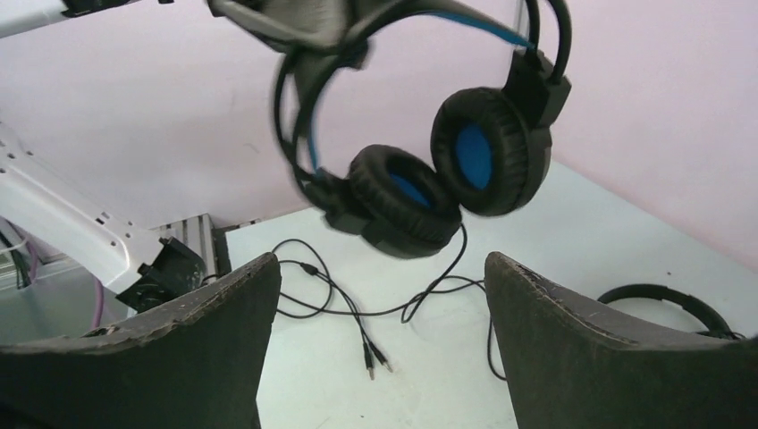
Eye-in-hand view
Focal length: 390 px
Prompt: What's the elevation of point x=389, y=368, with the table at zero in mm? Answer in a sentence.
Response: Point x=389, y=368 is 0 mm above the table.

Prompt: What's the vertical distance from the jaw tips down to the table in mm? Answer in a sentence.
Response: To bring its tips level with the table, the hand must descend 329 mm.

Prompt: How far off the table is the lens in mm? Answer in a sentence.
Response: The camera is 433 mm above the table.

